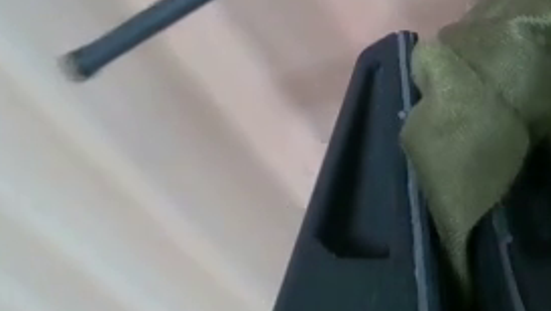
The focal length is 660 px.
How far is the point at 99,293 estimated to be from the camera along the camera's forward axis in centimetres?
109.1

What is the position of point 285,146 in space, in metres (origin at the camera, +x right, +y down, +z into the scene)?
(0.015, -0.014, 0.854)

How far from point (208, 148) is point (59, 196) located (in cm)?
23.5

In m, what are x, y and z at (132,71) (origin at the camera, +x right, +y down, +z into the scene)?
(-0.167, -0.103, 0.814)

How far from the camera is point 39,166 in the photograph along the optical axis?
93.8cm

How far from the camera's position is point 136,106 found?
2.762 ft

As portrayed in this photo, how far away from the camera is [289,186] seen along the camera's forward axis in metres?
0.898

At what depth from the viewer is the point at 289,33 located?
0.746 metres

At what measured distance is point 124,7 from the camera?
2.528 ft

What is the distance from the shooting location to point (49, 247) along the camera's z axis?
103.7 cm

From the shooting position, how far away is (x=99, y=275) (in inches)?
41.80

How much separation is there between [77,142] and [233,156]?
0.198 metres

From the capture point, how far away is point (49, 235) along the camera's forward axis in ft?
3.349

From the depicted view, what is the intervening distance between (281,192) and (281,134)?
0.334 ft

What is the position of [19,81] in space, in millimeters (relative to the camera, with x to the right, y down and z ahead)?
(-307, -93, 852)
